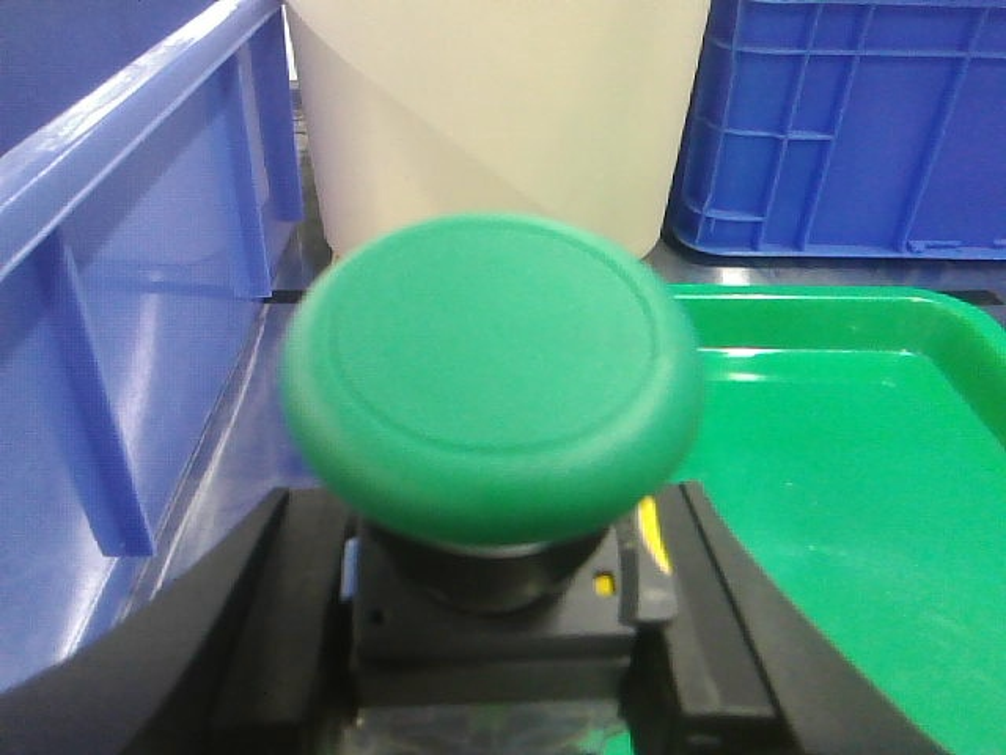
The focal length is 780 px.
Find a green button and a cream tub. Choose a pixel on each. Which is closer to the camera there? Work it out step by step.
Green button: at (491, 401), depth ≈ 7.0 cm
Cream tub: at (503, 110), depth ≈ 43.4 cm
Comparison: 7.0 < 43.4
Closer to the camera: green button
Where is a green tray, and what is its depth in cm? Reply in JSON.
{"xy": [881, 521], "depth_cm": 33.0}
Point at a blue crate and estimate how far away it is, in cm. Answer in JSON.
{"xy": [143, 315], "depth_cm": 30.3}
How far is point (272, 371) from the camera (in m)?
0.42
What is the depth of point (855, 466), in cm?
35.8
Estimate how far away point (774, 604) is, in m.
0.09
